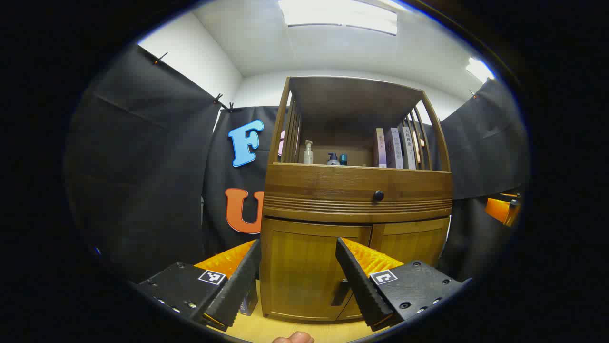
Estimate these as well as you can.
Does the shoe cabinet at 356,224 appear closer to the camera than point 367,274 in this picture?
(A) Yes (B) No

B

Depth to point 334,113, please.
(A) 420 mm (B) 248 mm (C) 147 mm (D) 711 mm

D

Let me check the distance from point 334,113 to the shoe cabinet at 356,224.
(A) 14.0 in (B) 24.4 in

B

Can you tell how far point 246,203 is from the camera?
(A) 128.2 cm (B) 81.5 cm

B

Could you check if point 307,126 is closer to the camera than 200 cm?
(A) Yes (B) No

A

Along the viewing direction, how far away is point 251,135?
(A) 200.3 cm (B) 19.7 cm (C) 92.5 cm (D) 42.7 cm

C

